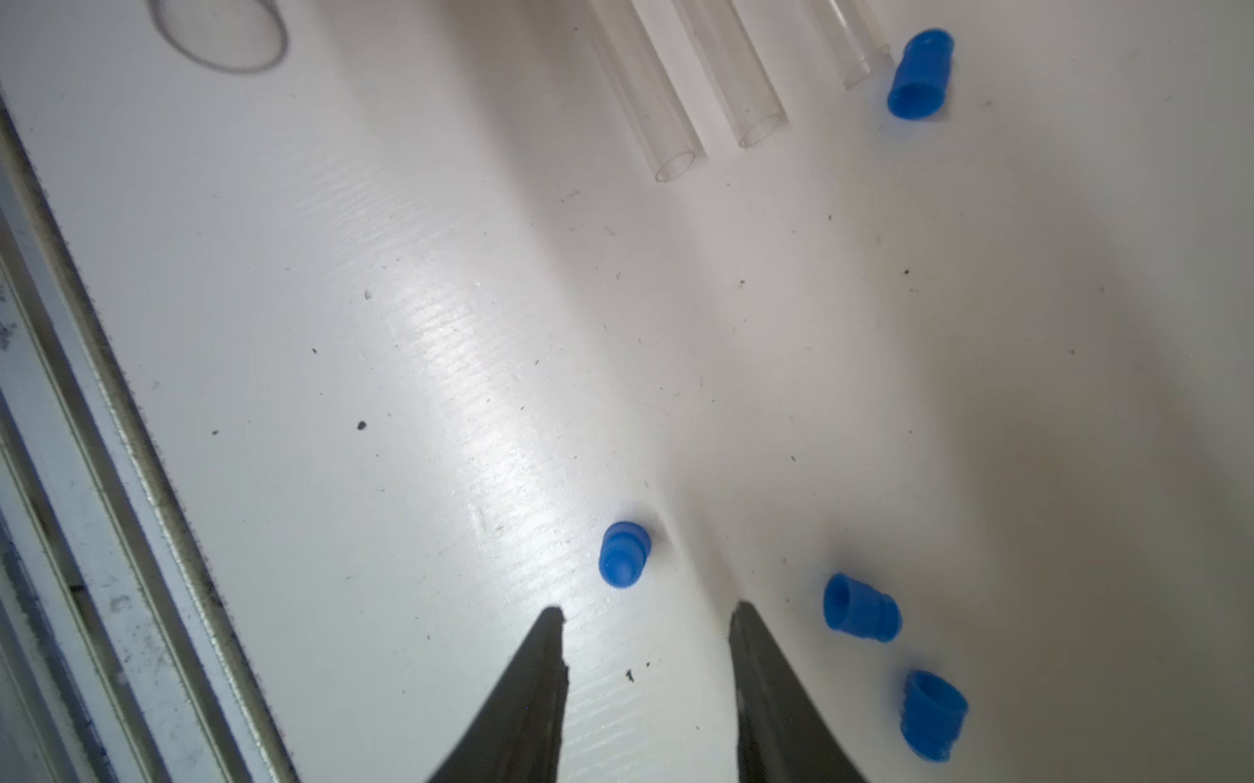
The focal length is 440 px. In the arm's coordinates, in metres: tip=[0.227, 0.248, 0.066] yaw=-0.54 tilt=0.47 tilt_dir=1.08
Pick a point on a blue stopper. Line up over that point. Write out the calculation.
Blue stopper: pixel (916, 96)
Spot straight below the gripper: (643, 555)
Error right in the picture ≈ 0.086 m
Error up in the picture ≈ 0.138 m
Picture right, in the arm's axes = (cos(yaw), sin(yaw)) = (cos(-0.54), sin(-0.54)) = (0.858, -0.514)
Picture up, in the arm's axes = (-sin(yaw), cos(yaw)) = (0.514, 0.858)
Move = error right · picture right + error up · picture up = 0.086 · (0.858, -0.514) + 0.138 · (0.514, 0.858) = (0.145, 0.074) m
Goal = tip + move = (0.227, 0.248) + (0.145, 0.074) = (0.372, 0.322) m
Distance to move = √(0.145² + 0.074²) = 0.163 m
Lined up before moving (within 0.02 m)? 0.163 ≥ 0.02, so no
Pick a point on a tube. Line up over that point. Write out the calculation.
Tube: pixel (663, 132)
Spot straight below the gripper: (643, 555)
Error right in the picture ≈ 0.005 m
Error up in the picture ≈ 0.134 m
Picture right, in the arm's axes = (cos(yaw), sin(yaw)) = (cos(-0.54), sin(-0.54)) = (0.858, -0.514)
Picture up, in the arm's axes = (-sin(yaw), cos(yaw)) = (0.514, 0.858)
Move = error right · picture right + error up · picture up = 0.005 · (0.858, -0.514) + 0.134 · (0.514, 0.858) = (0.073, 0.112) m
Goal = tip + move = (0.227, 0.248) + (0.073, 0.112) = (0.300, 0.360) m
Distance to move = √(0.073² + 0.112²) = 0.134 m
Lined up before moving (within 0.02 m)? 0.134 ≥ 0.02, so no
